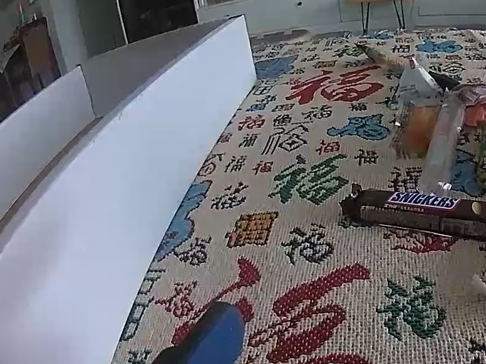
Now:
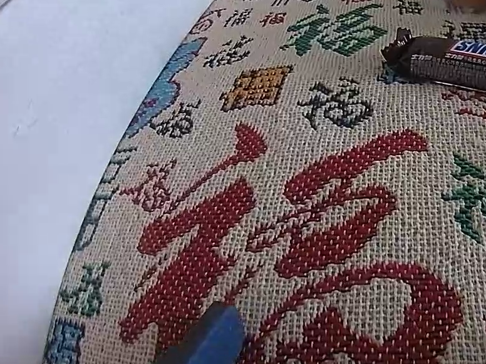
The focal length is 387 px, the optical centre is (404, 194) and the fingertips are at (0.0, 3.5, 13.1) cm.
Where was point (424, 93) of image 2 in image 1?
[370, 234]
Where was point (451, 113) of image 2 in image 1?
[388, 249]
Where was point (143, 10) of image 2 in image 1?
[159, 160]
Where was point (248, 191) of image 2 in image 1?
[248, 307]
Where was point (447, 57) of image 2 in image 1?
[385, 207]
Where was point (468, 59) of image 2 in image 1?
[400, 207]
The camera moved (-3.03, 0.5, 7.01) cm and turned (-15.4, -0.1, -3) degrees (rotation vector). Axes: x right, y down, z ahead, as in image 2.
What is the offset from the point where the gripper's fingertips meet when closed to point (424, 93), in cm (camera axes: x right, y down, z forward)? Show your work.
Same point in image 1: (370, 234)
Lens distortion: small
Without the rotation = (370, 234) rotated by (15.4, 0.1, 3) degrees = (371, 127)
Disparity in x = 371 - 424 = -53 px
Pixels from centre = 371 - 404 = -33 px
Depth = (focal length * move right - pixels from centre * move ahead) / disparity = (387 * (-3.03) - (-33) * 7.01) / (-53) = (-1172.61 - (-231.33)) / (-53) = -941.28 / (-53) = 17.8 cm
Right of the camera = (x - centre x) * depth / focal length = (424 - 404) * 17.8 / 387 = 0.9 cm
Down from the camera = (y - centre y) * depth / focal length = (93 - 194) * 17.8 / 387 = -4.6 cm
Offset = (right, down, depth) - fingertips = (0.9, -4.6, 17.8) - (0.0, 3.5, 13.1) = (0.9, -8.1, 4.7) cm
Between the fingers? no
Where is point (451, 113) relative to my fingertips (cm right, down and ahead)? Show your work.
Same point in image 1: (388, 249)
Lens distortion: small
Without the rotation = (388, 249) rotated by (15.4, 0.1, 3) degrees = (389, 143)
Disparity in x = 389 - 451 = -62 px
Pixels from centre = 389 - 404 = -15 px
Depth = (focal length * move right - pixels from centre * move ahead) / disparity = (387 * (-3.03) - (-15) * 7.01) / (-62) = (-1172.61 - (-105.15)) / (-62) = -1067.46 / (-62) = 17.2 cm
Right of the camera = (x - centre x) * depth / focal length = (451 - 404) * 17.2 / 387 = 2.1 cm
Down from the camera = (y - centre y) * depth / focal length = (113 - 194) * 17.2 / 387 = -3.6 cm
Offset = (right, down, depth) - fingertips = (2.1, -3.6, 17.2) - (0.0, 3.5, 13.1) = (2.1, -7.1, 4.1) cm
Between the fingers? no
